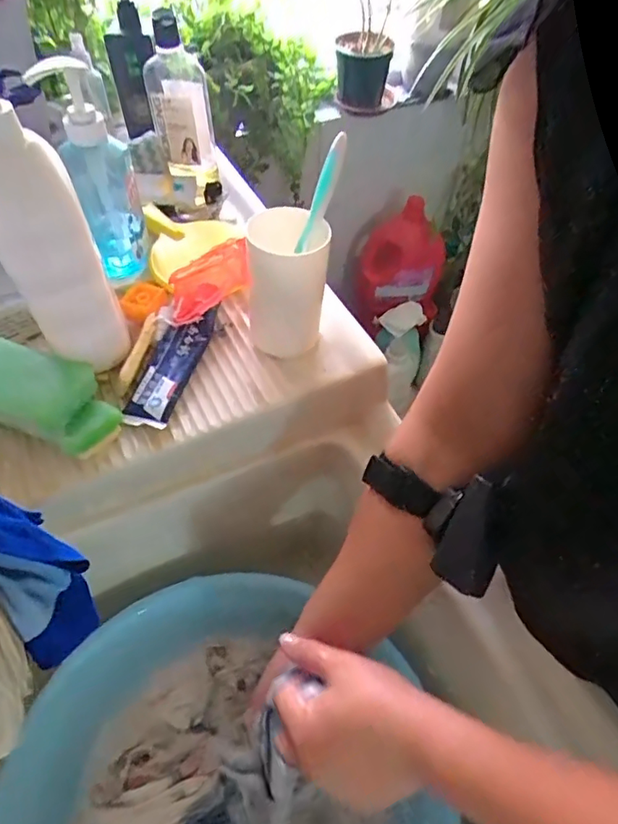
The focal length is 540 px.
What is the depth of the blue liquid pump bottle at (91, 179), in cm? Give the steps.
Opposite edges: (46, 58), (140, 277)
Actual span ≈ 23.0 cm
Span in the image = √((140 − 46)² + (277 − 58)²) = 238 px
Distance from the camera = focal length × actual span / span in the image = 540 × 23.0 / 238 = 52.2 cm
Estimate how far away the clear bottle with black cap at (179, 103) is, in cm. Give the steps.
Opposite edges: (165, 8), (196, 178)
Actual span ≈ 20.9 cm
Span in the image = √((196 − 165)² + (178 − 8)²) = 173 px
Distance from the camera = focal length × actual span / span in the image = 540 × 20.9 / 173 = 65.2 cm
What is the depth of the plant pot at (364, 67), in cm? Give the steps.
Opposite edges: (360, 32), (360, 111)
Actual span ≈ 19.2 cm
Span in the image = 111 − 32 = 79 px
Distance from the camera = focal length × actual span / span in the image = 540 × 19.2 / 79 = 131.2 cm
